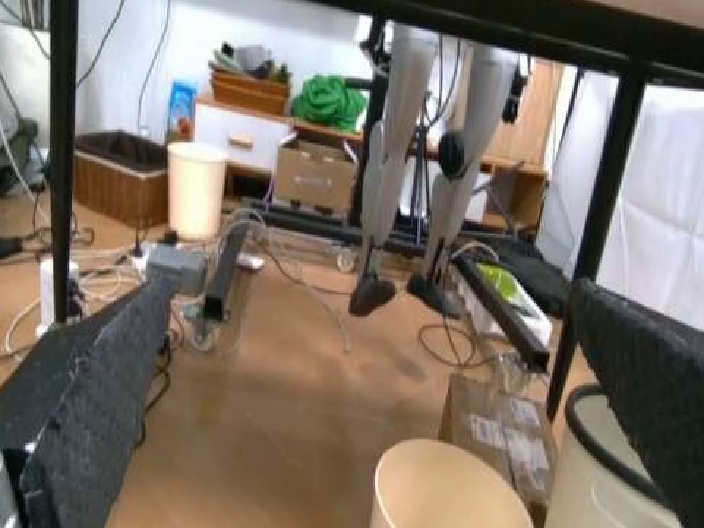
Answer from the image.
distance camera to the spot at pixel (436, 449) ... 76.3 centimeters.
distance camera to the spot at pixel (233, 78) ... 222.1 centimeters.
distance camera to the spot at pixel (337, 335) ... 157.6 centimeters.
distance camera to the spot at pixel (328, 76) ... 235.4 centimeters.
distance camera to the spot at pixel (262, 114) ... 225.3 centimeters.
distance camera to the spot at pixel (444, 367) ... 155.9 centimeters.
